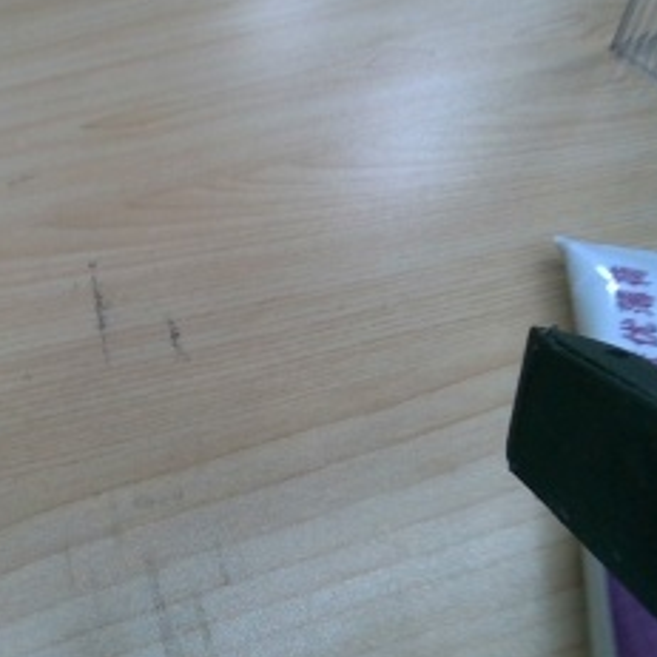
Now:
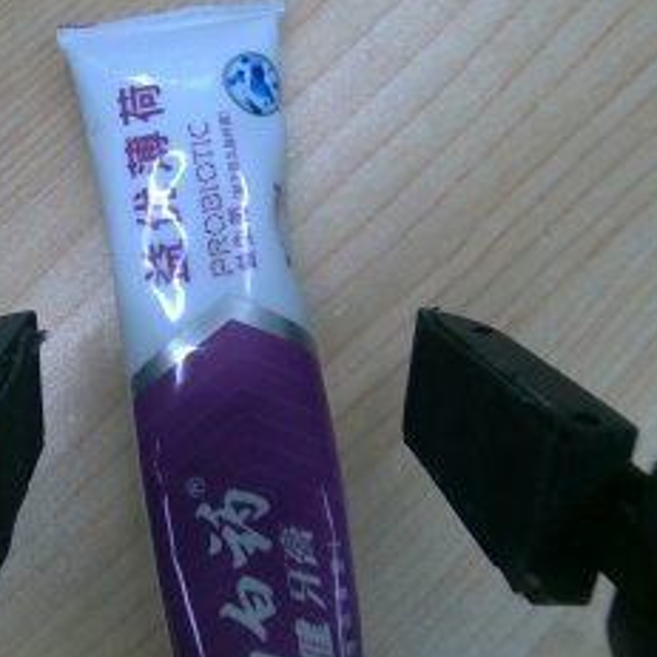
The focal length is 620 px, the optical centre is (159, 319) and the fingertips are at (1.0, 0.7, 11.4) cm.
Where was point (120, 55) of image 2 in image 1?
[608, 254]
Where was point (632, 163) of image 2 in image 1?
out of view
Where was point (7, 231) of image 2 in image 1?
[470, 334]
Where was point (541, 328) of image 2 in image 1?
out of view
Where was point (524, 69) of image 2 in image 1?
out of view
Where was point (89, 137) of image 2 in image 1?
[576, 288]
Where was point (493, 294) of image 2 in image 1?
out of view
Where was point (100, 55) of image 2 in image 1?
[592, 250]
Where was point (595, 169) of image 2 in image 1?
out of view
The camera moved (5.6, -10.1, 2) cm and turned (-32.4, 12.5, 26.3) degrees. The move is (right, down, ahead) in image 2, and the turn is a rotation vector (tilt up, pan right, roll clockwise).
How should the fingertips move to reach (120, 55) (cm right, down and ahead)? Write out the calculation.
Match in image 1: (608, 254)
Lens distortion: small
Without the rotation = (608, 254) rotated by (32.4, -12.5, -26.3) degrees = (368, -352)
Shift in y = -352 - 55 = -407 px
Pixels from centre = -352 - 319 = -671 px
Depth = (focal length * move down - pixels from centre * move ahead) / shift = (620 * (-10.1) - (-671) * 2) / (-407) = (-6262 - (-1342)) / (-407) = -4920 / (-407) = 12.1 cm
Right of the camera = (x - centre x) * depth / focal length = (120 - 159) * 12.1 / 620 = -0.8 cm
Down from the camera = (y - centre y) * depth / focal length = (55 - 319) * 12.1 / 620 = -5.2 cm
Offset = (right, down, depth) - fingertips = (-0.8, -5.2, 12.1) - (1.0, 0.7, 11.4) = (-1.8, -5.9, 0.7) cm
Between the fingers? no
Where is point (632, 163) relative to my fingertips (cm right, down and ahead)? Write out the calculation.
Match in image 1: out of view, so can't triangulate
Depth ≈ 12.6 cm
Right of the camera = (x - centre x) * depth / focal length = (632 - 159) * 12.6 / 620 = 9.6 cm
Down from the camera = (y - centre y) * depth / focal length = (163 - 319) * 12.6 / 620 = -3.2 cm
Offset = (right, down, depth) - fingertips = (9.6, -3.2, 12.6) - (1.0, 0.7, 11.4) = (8.6, -3.9, 1.2) cm
Between the fingers? no
